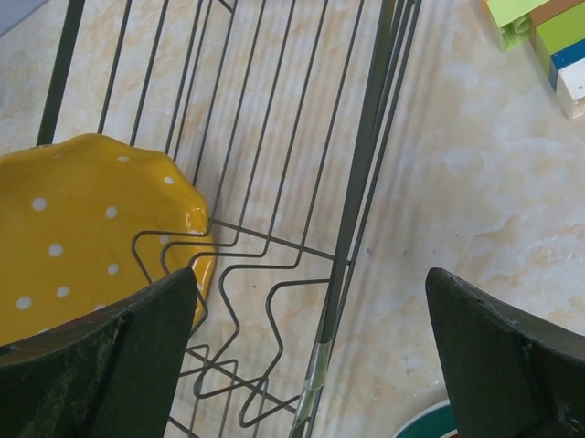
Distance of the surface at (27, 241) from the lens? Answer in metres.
0.234 metres
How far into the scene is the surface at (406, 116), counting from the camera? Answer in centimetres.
27.2 centimetres
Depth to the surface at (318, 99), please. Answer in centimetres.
31.3 centimetres
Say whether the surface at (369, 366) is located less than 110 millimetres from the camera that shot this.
Nope
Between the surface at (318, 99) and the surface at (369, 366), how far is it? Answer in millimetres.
203 millimetres
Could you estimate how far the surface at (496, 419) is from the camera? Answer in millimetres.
88 millimetres
